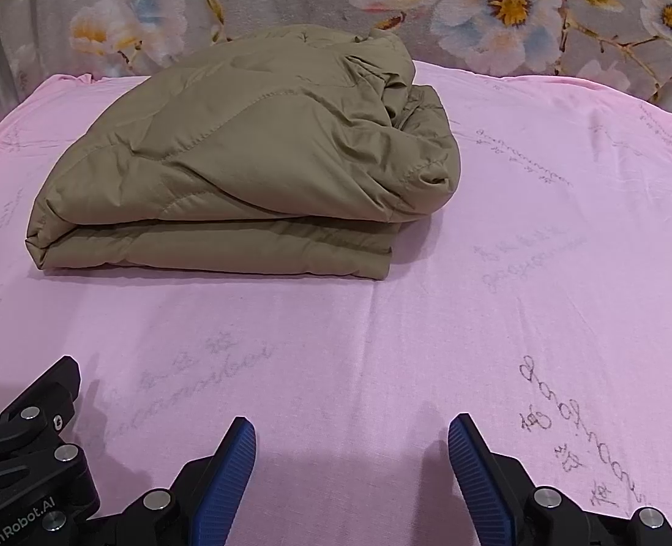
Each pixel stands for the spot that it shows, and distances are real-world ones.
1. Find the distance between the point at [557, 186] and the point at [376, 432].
Around 0.261 m
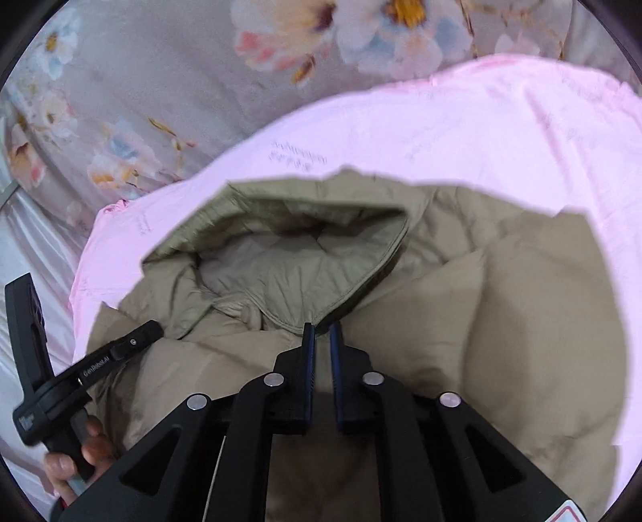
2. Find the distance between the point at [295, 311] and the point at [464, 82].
Around 0.392 m
